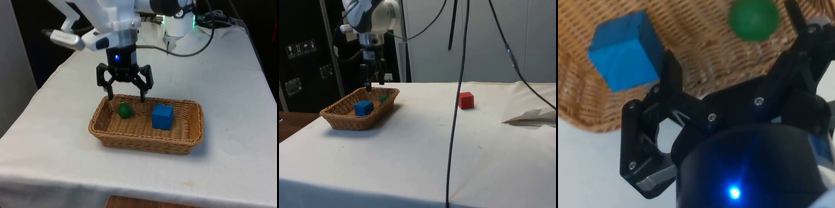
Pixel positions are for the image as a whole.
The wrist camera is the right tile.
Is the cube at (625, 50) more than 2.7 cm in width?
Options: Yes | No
Yes
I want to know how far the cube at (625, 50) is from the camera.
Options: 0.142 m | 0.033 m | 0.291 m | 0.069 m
0.291 m
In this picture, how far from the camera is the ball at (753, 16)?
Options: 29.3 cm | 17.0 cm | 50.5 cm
29.3 cm
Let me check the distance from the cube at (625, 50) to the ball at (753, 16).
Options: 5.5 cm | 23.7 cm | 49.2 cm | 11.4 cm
11.4 cm
